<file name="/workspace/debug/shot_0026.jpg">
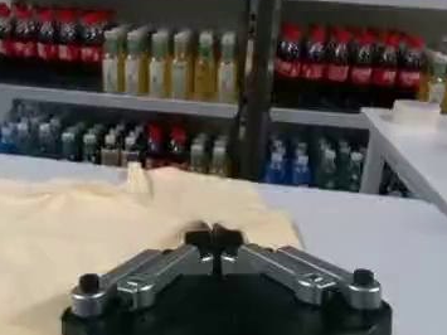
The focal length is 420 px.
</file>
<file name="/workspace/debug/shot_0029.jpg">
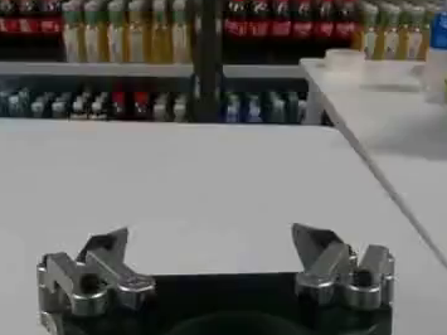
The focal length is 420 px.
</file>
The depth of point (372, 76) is 104 cm.
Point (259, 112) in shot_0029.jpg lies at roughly 146 cm from the camera.
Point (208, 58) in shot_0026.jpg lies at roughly 126 cm from the camera.
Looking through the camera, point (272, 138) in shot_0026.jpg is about 142 cm away.
